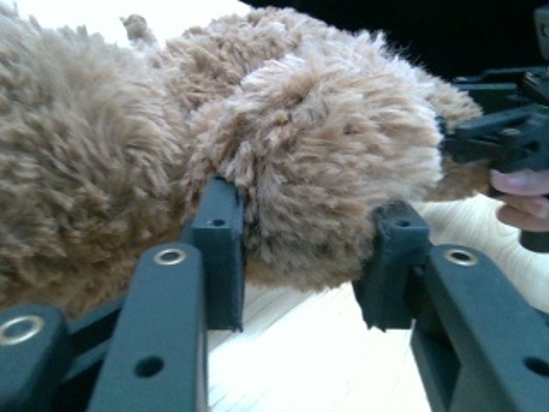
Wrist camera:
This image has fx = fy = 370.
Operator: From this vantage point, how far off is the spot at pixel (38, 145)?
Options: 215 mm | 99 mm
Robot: 99 mm
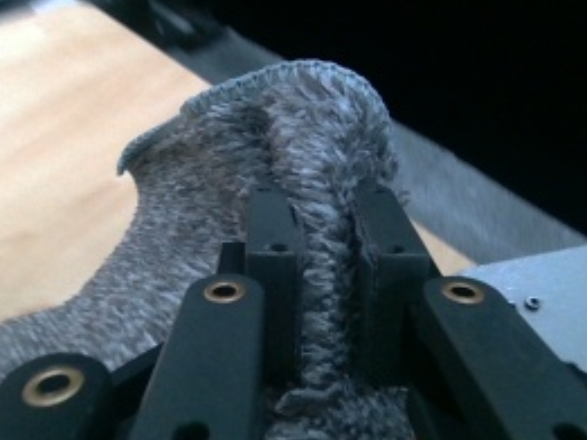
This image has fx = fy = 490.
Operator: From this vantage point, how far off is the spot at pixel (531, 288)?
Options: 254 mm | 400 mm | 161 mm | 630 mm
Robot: 161 mm
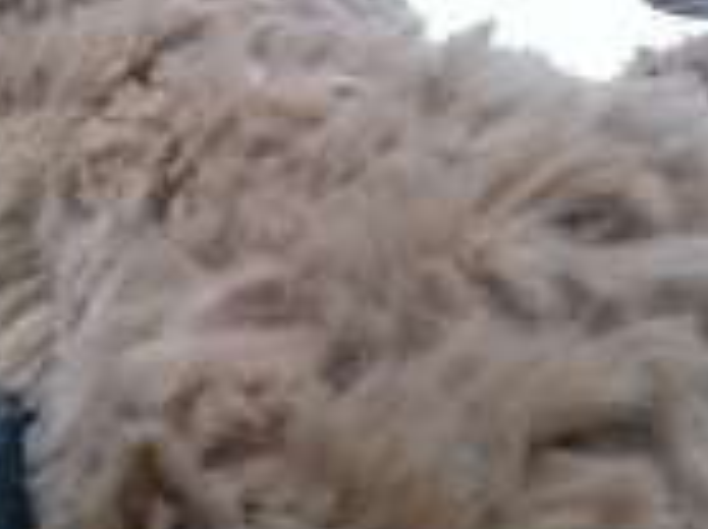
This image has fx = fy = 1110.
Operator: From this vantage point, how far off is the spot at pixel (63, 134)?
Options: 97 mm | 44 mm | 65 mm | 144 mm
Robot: 97 mm
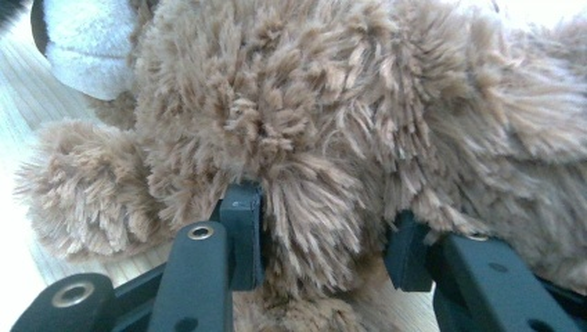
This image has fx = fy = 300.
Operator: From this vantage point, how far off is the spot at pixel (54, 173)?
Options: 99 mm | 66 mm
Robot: 99 mm
